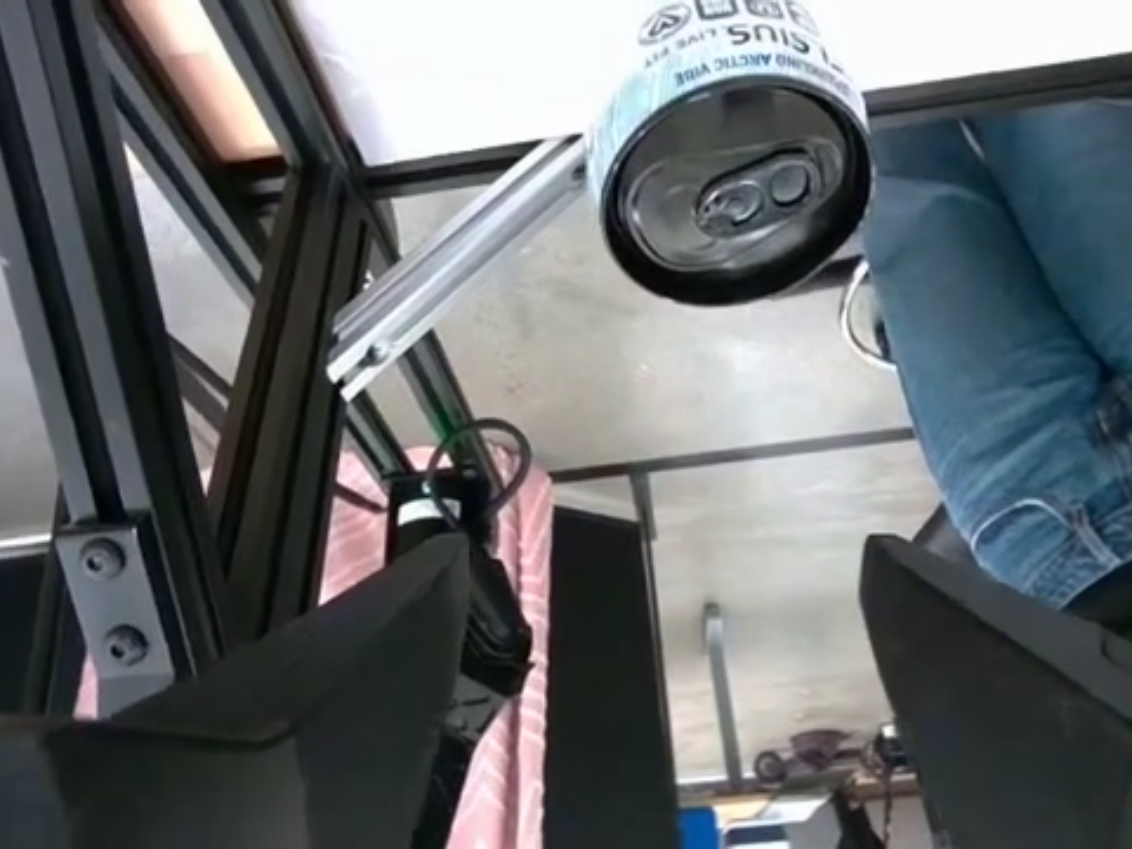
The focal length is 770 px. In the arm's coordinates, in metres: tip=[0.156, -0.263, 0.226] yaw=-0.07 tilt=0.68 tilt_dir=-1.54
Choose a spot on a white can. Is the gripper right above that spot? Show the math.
White can: at (736, 147)
Where the gripper would land: (605, 178)
Offset right in the image ~ 0.026 m
Offset up in the image ~ 0.006 m
Image right, in the arm's axes = (cos(yaw), sin(yaw)) = (cos(-0.07), sin(-0.07)) = (0.998, -0.070)
Image up, in the arm's axes = (-sin(yaw), cos(yaw)) = (0.070, 0.998)
Move = offset right * image right + offset up * image up = 0.026 * (0.998, -0.070) + 0.006 * (0.070, 0.998) = (0.026, 0.004) m
New position = tip + move = (0.156, -0.263) + (0.026, 0.004) = (0.182, -0.259) m
Length of the move = sqrt(0.026**2 + 0.004**2) = 0.026 m
Lined up (within 0.02 m)? 0.026 >= 0.02, so no
